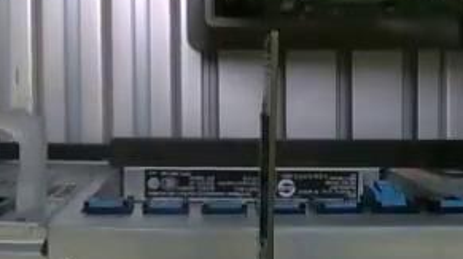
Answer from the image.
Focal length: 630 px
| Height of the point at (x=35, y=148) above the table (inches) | 5.4 |
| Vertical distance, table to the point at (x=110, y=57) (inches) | 0.0 |
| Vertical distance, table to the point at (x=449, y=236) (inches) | 6.8 |
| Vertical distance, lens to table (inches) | 14.4 |
